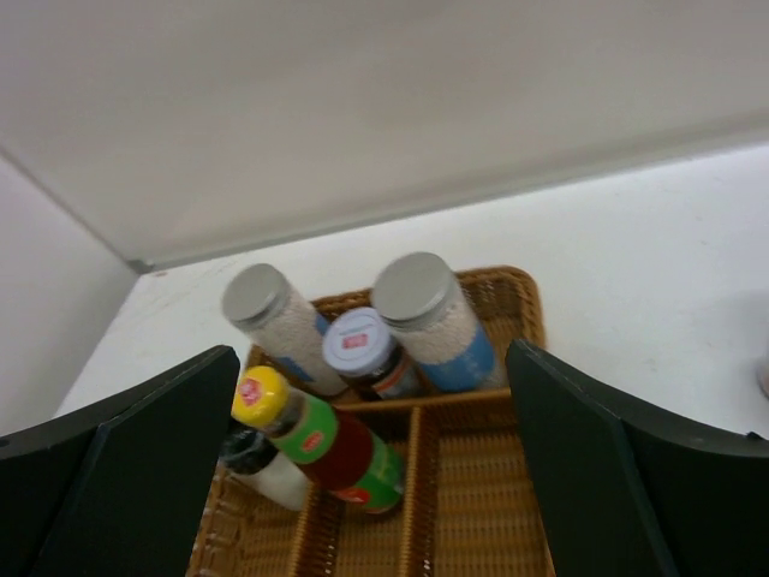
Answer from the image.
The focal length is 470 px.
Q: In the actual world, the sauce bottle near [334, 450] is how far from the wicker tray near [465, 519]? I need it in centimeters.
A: About 13.2 cm
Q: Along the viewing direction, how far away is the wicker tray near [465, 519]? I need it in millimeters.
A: About 355 mm
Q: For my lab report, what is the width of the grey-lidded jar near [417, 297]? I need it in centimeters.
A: About 5.3 cm
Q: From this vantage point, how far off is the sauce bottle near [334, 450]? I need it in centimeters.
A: About 29.6 cm
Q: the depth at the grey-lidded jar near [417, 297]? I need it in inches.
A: About 12.2 in
